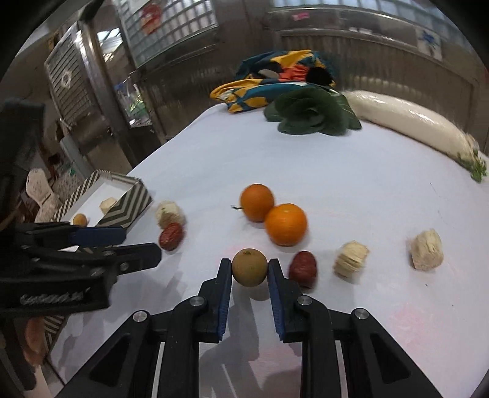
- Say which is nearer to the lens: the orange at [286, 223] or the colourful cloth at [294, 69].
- the orange
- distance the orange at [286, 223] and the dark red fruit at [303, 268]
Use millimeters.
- about 36 mm
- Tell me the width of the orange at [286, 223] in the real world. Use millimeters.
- about 33 mm
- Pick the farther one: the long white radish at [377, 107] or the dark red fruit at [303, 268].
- the long white radish
